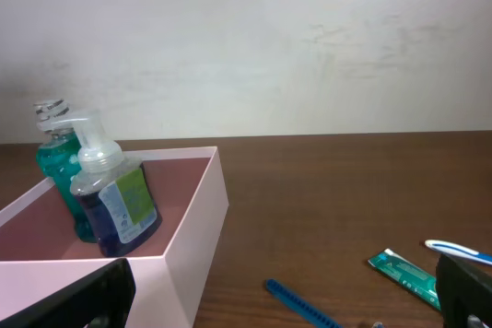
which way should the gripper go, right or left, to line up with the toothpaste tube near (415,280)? Right.
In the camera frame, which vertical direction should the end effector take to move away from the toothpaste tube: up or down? Up.
